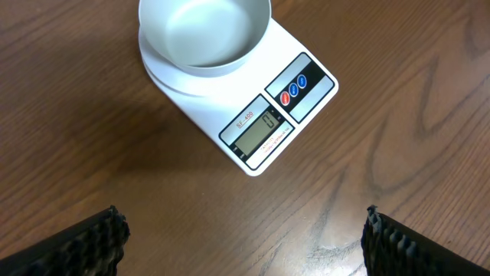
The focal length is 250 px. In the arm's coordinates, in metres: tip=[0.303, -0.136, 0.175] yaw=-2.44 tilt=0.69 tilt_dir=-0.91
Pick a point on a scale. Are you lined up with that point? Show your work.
Scale: at (253, 96)
Where the gripper would land, going straight down: (239, 206)
Offset right in the picture ≈ 0.011 m
Offset up in the picture ≈ 0.117 m
Picture right, in the arm's axes = (cos(yaw), sin(yaw)) = (cos(-2.44), sin(-2.44)) = (-0.764, -0.645)
Picture up, in the arm's axes = (-sin(yaw), cos(yaw)) = (0.645, -0.764)
Move = offset right * picture right + offset up * picture up = 0.011 * (-0.764, -0.645) + 0.117 * (0.645, -0.764) = (0.067, -0.096) m
New position = tip + move = (0.303, -0.136) + (0.067, -0.096) = (0.370, -0.232) m
Distance to move = sqrt(0.067^2 + (-0.096)^2) = 0.117 m
Lined up (within 0.02 m)? 0.117 >= 0.02, so no
